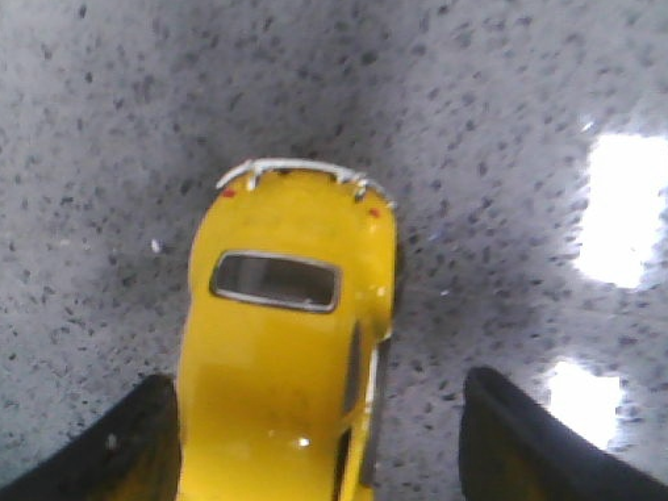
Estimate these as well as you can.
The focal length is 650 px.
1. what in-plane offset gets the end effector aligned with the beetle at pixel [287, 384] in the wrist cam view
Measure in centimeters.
left: 0.4 cm, then up: 1.0 cm
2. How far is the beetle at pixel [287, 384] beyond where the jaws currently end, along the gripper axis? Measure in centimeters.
0.6 cm
